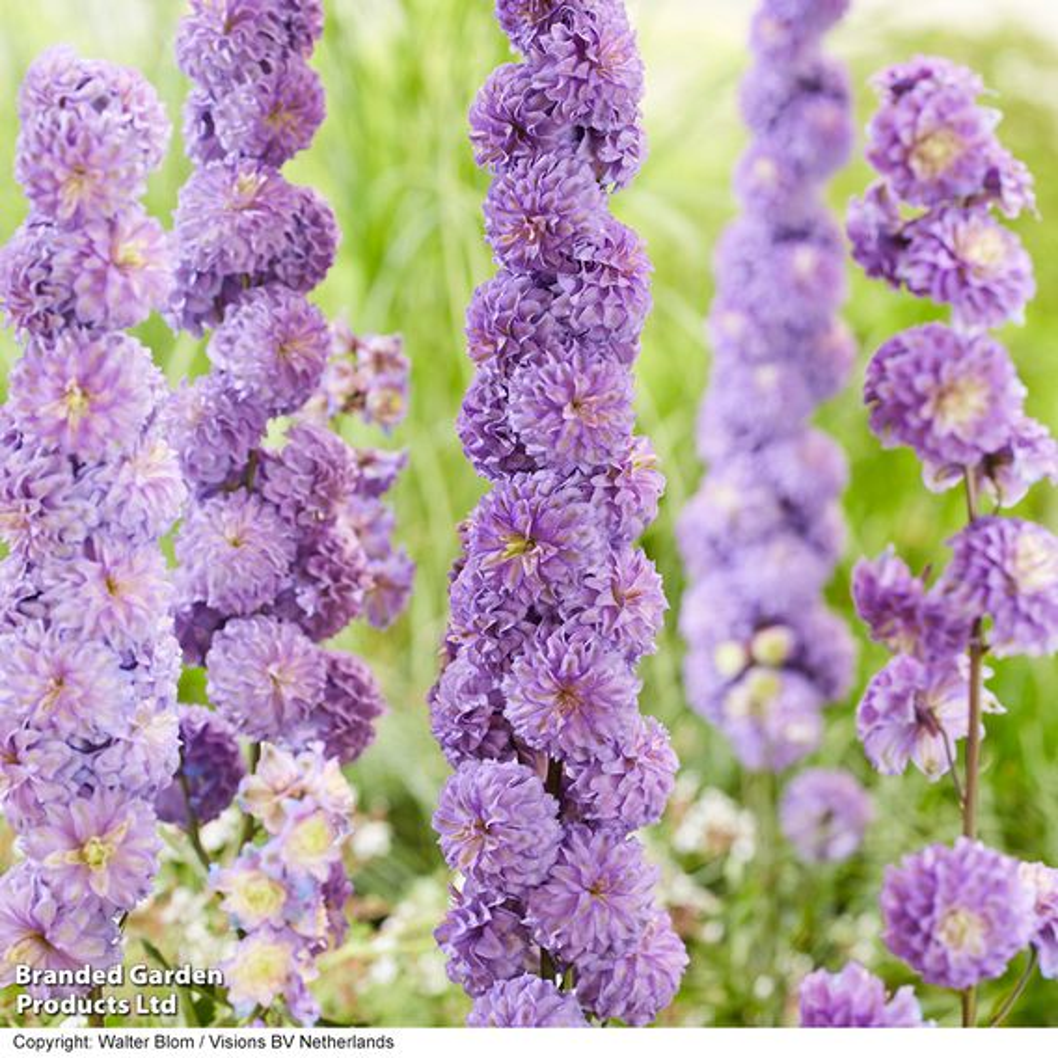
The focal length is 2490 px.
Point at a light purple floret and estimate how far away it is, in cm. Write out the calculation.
Position in the image: (958, 913)
Opposite edges: (881, 908), (1034, 919)
Size in pixels = sqrt((1034 - 881)^2 + (919 - 908)^2) = 153 px
Actual size: about 6.0 cm
Depth = focal length * actual size / size in pixels = 2490 * 6.0 / 153 = 97.6 cm
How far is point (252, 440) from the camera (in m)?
1.08
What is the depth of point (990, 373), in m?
1.00
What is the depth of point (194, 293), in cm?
108.9
